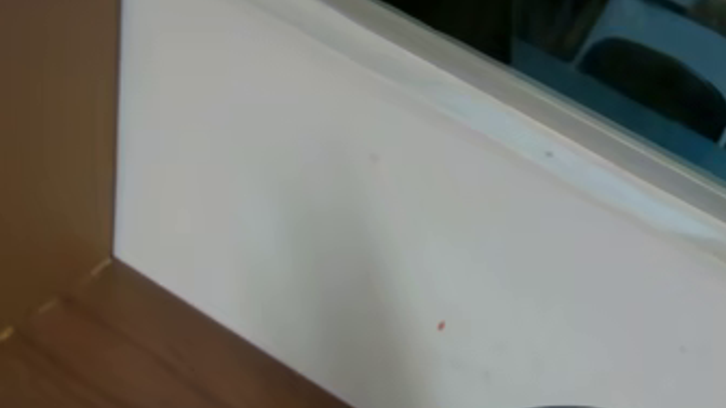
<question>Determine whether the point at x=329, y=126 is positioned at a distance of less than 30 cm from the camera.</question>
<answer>nope</answer>
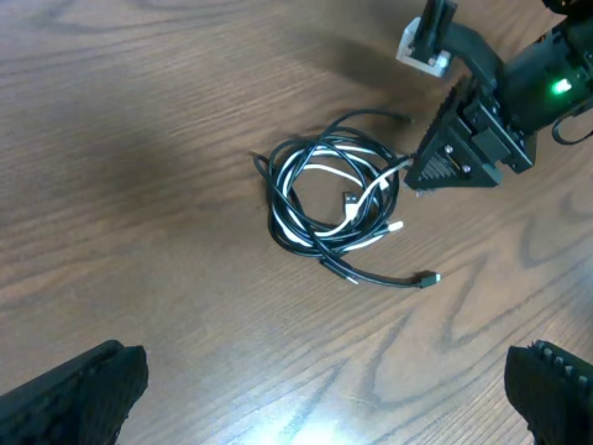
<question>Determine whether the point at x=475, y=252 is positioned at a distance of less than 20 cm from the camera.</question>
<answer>nope</answer>
